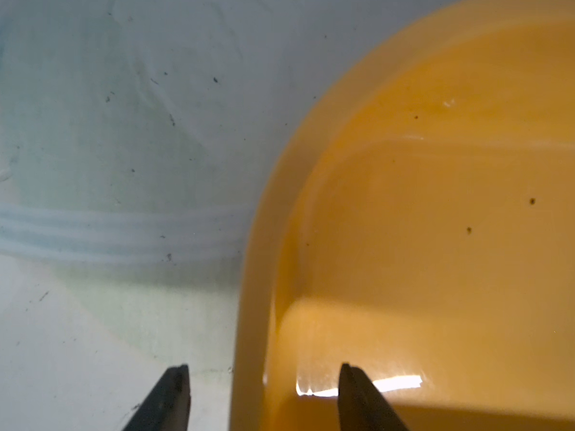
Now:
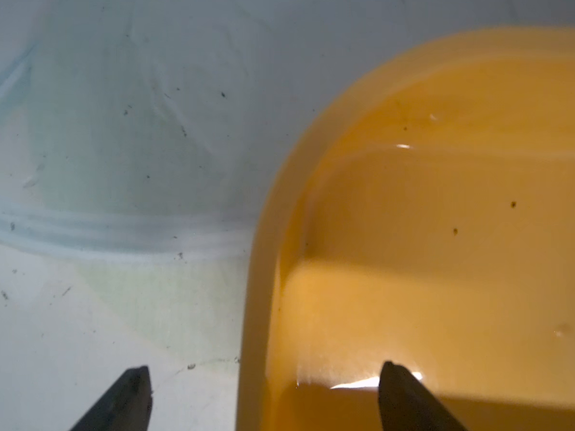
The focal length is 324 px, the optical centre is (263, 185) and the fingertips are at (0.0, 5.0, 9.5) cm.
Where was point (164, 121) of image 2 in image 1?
[150, 109]
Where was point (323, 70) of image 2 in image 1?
[325, 53]
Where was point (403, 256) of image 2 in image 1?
[413, 257]
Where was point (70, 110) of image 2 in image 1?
[45, 97]
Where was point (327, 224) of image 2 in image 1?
[330, 225]
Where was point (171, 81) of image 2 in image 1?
[158, 65]
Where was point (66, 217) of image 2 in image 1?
[43, 215]
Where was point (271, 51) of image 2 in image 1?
[268, 32]
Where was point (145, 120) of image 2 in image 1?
[129, 108]
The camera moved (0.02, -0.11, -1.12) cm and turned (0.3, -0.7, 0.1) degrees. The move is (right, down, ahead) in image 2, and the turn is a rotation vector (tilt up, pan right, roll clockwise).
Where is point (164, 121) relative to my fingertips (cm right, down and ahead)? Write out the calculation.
Match in image 1: (150, 109)
Lens distortion: small, but non-square pixels can throw off triangulation
Depth: about 12.9 cm
Right of the camera: about -4.0 cm
Down from the camera: about -2.4 cm
Offset = (right, down, depth) - fingertips = (-4.0, -2.4, 12.9) - (0.0, 5.0, 9.5) = (-4.0, -7.4, 3.4) cm
Would the fingertips close on that exact spot? no
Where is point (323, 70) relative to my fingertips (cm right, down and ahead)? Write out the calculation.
Match in image 1: (325, 53)
Lens distortion: small
Without the rotation = (325, 53) rotated by (-0.3, 0.7, -0.1) degrees = (329, 55)
Parallax in y = 55 - 70 = -15 px
Pixels from centre = 55 - 185 = -130 px
Depth = (focal length * move down - pixels from centre * move ahead) / parallax = (324 * (-0.11) - (-130) * (-1.12)) / (-15) = (-35.64 - 145.6) / (-15) = -181.24 / (-15) = 12.1 cm
Right of the camera: about 2.2 cm
Down from the camera: about -4.0 cm
Offset = (right, down, depth) - fingertips = (2.2, -4.0, 12.1) - (0.0, 5.0, 9.5) = (2.2, -9.0, 2.6) cm
Would the fingertips close on that exact spot? no
